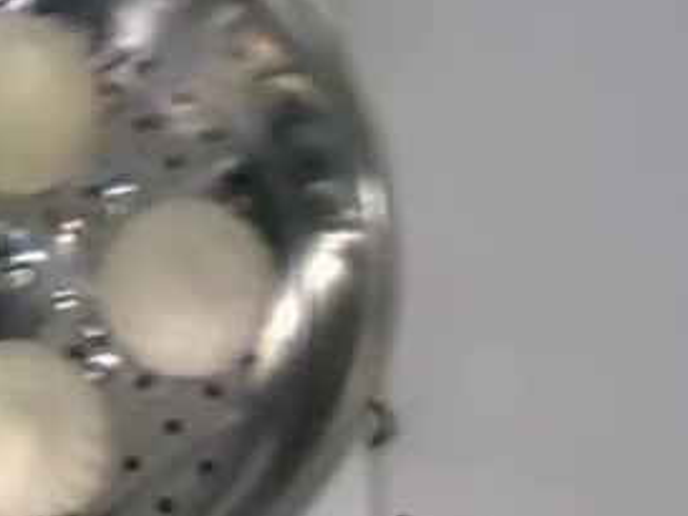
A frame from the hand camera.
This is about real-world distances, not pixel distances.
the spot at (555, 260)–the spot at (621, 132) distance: 91 mm
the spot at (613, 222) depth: 484 mm
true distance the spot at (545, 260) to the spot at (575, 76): 111 mm
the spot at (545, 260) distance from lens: 459 mm
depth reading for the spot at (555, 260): 461 mm
